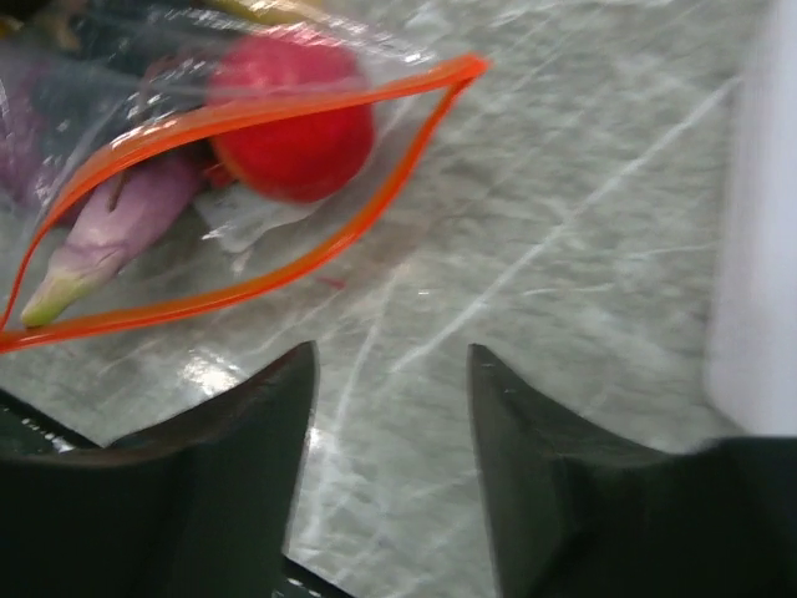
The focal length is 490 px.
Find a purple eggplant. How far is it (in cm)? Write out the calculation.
Location: (115, 229)
Edge pixels: (33, 293), (191, 159)
Span in the image = sqrt((191 - 33)**2 + (293 - 159)**2) = 207 px
True span ~ 9.1 cm
Distance from the camera = focal length * true span / span in the image = 490 * 9.1 / 207 = 21.5 cm
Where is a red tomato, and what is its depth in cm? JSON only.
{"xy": [300, 158], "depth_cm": 20.7}
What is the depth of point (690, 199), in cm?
25.4
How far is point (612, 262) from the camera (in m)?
0.25
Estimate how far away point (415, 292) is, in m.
0.25
